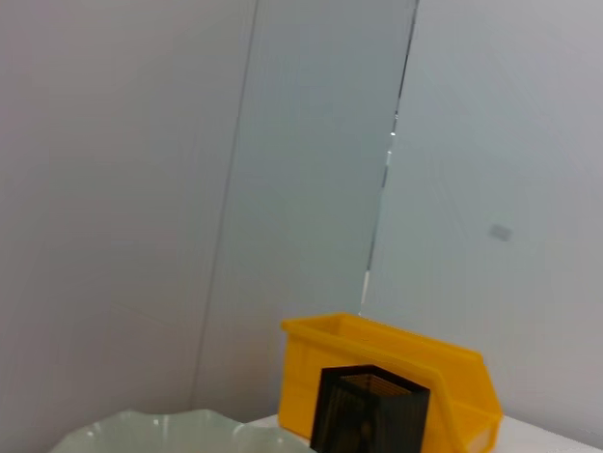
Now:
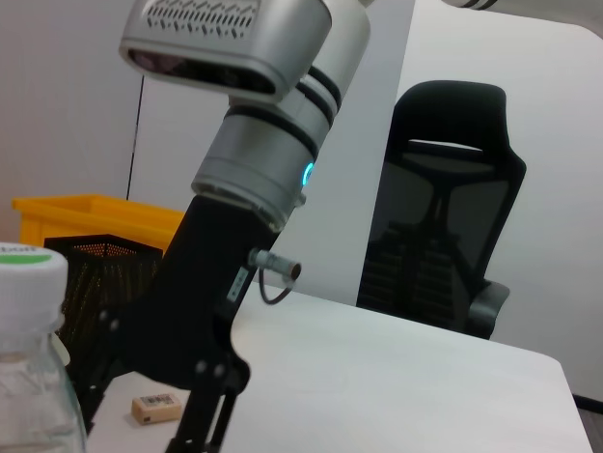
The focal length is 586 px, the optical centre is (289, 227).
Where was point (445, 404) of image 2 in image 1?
out of view
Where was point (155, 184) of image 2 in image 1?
[388, 298]
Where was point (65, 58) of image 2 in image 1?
[322, 187]
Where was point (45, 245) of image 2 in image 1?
[322, 376]
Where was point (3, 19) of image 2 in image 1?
[280, 159]
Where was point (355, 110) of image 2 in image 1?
out of view
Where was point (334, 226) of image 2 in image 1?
[588, 357]
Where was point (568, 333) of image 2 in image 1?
out of view
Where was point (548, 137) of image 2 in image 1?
out of view
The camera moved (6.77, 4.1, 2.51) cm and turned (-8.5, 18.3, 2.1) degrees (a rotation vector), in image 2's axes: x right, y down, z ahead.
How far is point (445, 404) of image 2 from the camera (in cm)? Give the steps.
Same point in image 1: out of view, so can't triangulate
Estimated depth: about 56.6 cm
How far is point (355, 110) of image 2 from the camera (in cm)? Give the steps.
Same point in image 1: out of view, so can't triangulate
Estimated depth: about 88.7 cm
